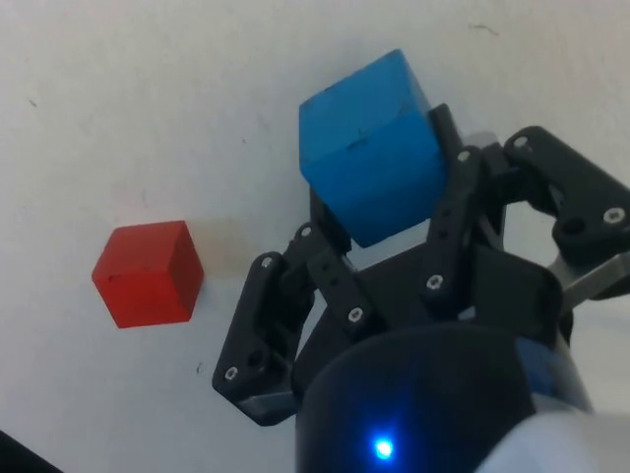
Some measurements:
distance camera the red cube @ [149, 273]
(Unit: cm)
About 36.7 centimeters.
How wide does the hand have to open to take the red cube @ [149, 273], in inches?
About 2.9 inches.
